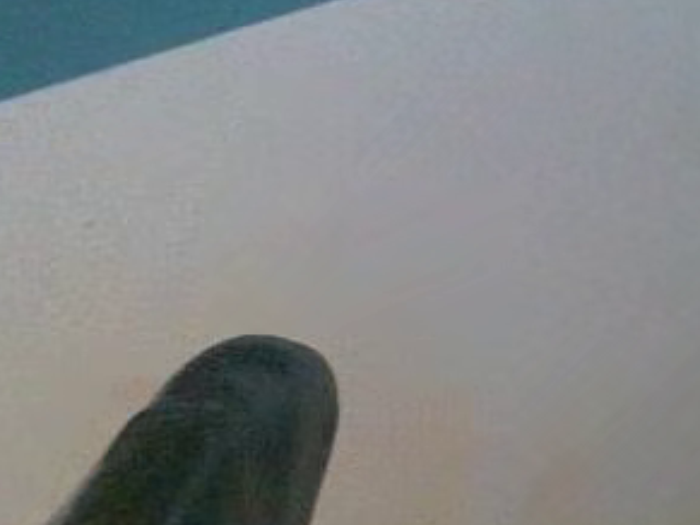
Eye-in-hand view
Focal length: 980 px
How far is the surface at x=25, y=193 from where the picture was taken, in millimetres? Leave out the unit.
216

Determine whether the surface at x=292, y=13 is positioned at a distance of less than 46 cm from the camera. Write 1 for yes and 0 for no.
1

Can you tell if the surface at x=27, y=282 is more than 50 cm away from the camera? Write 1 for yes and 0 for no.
0

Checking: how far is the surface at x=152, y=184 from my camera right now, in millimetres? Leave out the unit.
224

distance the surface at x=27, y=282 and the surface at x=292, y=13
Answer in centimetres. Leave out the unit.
8.3

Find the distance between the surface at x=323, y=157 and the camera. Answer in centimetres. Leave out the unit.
23.4

